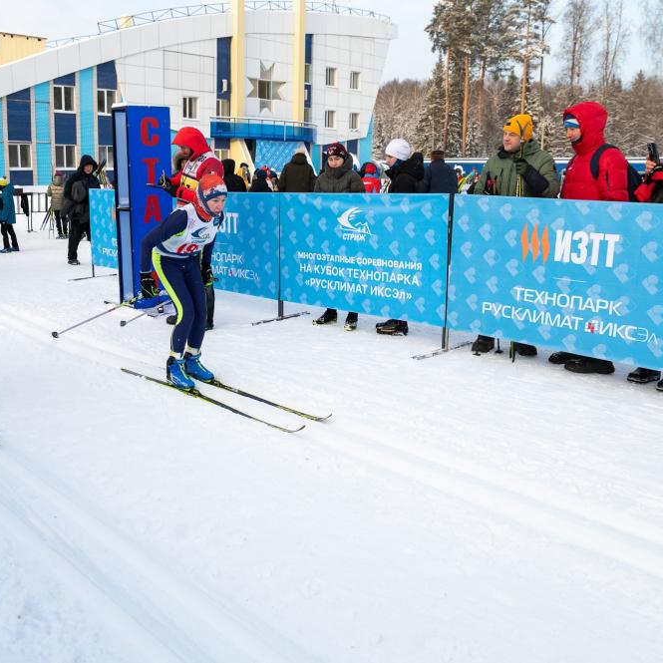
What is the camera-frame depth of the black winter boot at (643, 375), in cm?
562.5
